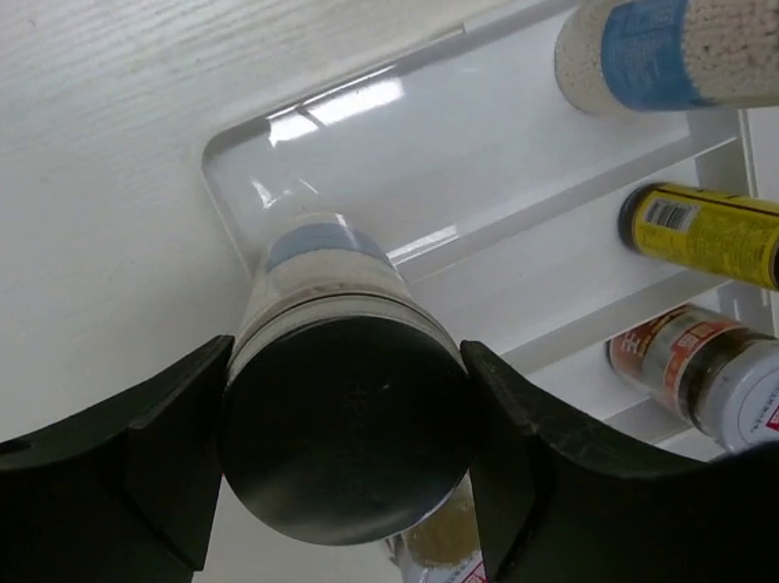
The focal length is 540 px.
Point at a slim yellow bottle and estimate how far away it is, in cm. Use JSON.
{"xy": [761, 244], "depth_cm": 23.3}
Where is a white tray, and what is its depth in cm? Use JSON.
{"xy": [453, 149], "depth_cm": 28.8}
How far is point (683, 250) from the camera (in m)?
0.276
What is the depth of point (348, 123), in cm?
27.3
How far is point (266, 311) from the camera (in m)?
0.131
